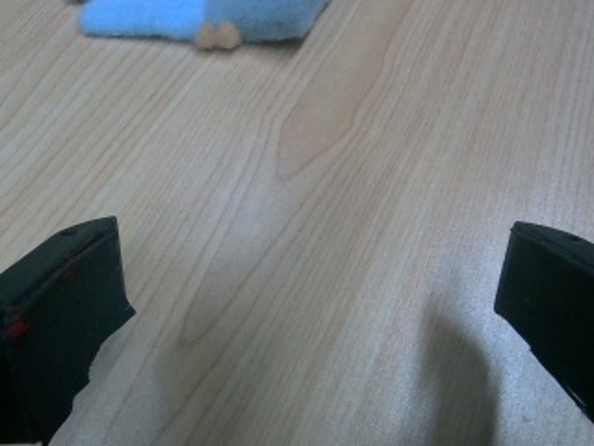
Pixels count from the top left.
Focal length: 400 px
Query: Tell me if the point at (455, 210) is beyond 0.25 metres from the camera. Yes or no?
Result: no
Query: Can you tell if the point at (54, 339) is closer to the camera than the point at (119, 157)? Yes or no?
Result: yes
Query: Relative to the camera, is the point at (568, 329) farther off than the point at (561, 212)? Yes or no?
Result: no
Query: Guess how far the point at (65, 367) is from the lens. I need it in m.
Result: 0.069
